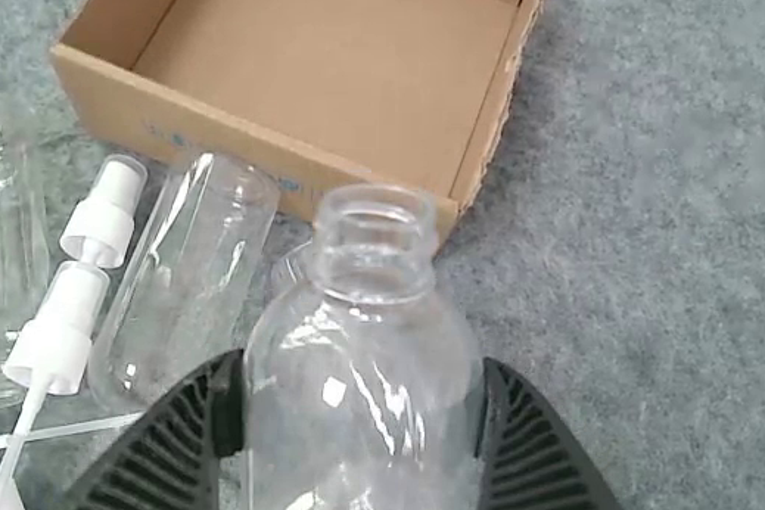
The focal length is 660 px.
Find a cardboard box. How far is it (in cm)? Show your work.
Pixel: (171, 111)
Edges: (75, 19), (515, 77)
Apparent size = sqrt((515 - 75)**2 + (77 - 19)**2) = 444 px
Actual size ~ 17.2 cm
Distance = focal length * actual size / apparent size = 660 * 17.2 / 444 = 25.6 cm
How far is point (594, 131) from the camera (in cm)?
31.4
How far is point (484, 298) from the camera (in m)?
0.28
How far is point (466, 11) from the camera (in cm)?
33.5
